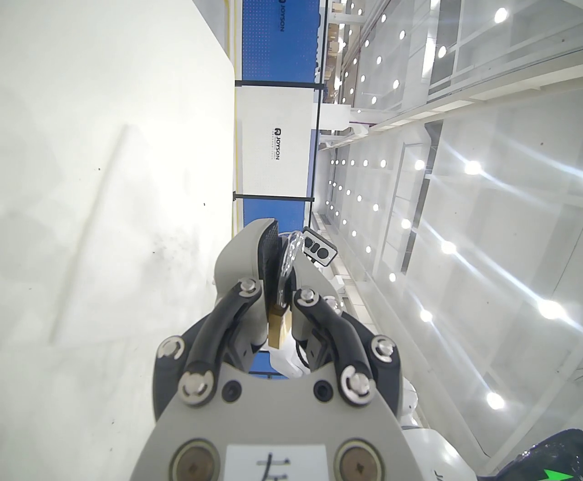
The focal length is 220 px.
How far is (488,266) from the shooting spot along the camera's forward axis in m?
2.845

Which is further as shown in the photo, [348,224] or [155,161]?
[348,224]

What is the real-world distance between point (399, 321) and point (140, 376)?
523.3cm

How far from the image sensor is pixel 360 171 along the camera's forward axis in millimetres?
6035

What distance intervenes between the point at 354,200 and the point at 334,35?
14.375 ft

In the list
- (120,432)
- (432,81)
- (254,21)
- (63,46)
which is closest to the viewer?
(63,46)

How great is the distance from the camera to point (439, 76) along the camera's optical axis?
3.331m

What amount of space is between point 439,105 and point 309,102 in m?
2.134

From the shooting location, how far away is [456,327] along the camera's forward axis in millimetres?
3290

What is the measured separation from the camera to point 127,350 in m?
0.234

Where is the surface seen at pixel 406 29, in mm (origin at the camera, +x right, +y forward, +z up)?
(2357, 3823, 4042)

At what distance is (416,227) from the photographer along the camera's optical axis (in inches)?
166.13

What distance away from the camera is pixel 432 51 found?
3.403m

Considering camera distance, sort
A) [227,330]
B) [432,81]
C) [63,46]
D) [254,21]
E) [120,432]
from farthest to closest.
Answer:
1. [432,81]
2. [254,21]
3. [120,432]
4. [63,46]
5. [227,330]

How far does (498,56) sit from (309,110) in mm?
2528

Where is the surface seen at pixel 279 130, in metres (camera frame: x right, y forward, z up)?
(-0.055, 2.711, 1.392)

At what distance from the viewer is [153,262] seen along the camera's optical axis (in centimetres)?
26.9

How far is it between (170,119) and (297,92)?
110.65 inches

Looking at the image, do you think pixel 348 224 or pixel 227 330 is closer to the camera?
pixel 227 330

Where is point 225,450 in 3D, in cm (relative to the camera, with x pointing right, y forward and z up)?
(-1.3, 4.7, -4.8)

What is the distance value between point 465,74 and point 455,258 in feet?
8.888

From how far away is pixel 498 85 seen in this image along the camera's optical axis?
2.310 meters

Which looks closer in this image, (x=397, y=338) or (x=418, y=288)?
(x=418, y=288)
